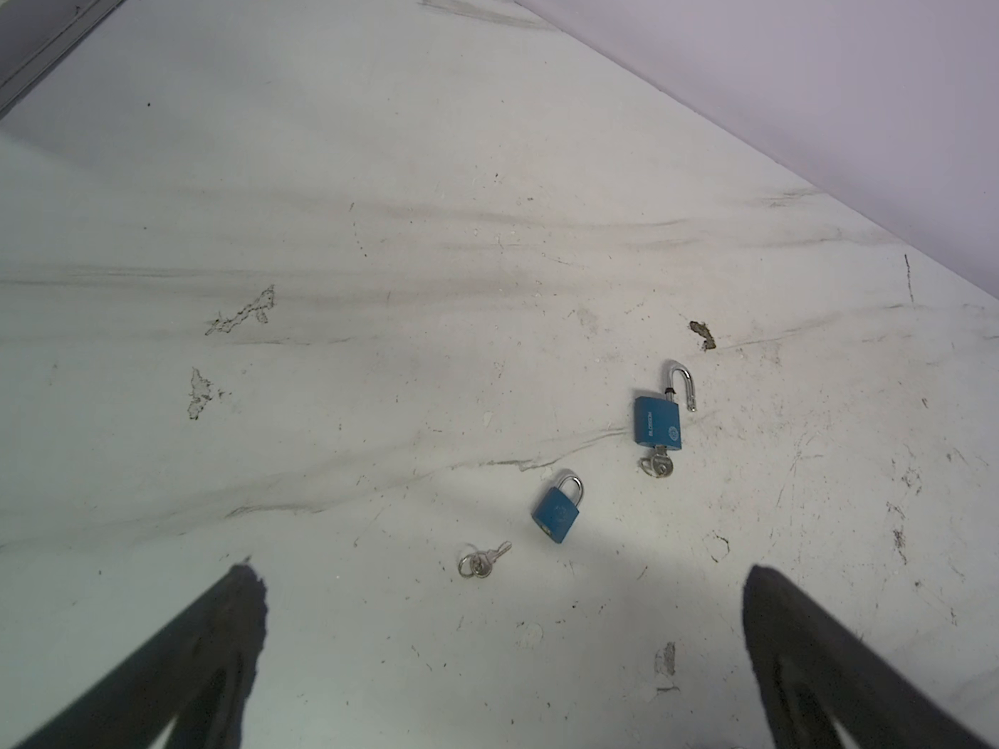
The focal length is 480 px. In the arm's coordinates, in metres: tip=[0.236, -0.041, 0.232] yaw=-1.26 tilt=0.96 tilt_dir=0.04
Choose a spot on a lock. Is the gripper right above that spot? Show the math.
Lock: at (557, 512)
Going straight down, the gripper lands at: (371, 582)
Error right in the picture ≈ 0.116 m
Error up in the picture ≈ 0.037 m
Picture right, in the arm's axes = (cos(yaw), sin(yaw)) = (cos(-1.26), sin(-1.26)) = (0.306, -0.952)
Picture up, in the arm's axes = (-sin(yaw), cos(yaw)) = (0.952, 0.306)
Move = error right · picture right + error up · picture up = 0.116 · (0.306, -0.952) + 0.037 · (0.952, 0.306) = (0.071, -0.099) m
Target = tip + move = (0.236, -0.041) + (0.071, -0.099) = (0.307, -0.140) m
Distance to move = √(0.071² + (-0.099)²) = 0.122 m
Lined up (within 0.02 m)? 0.122 ≥ 0.02, so no
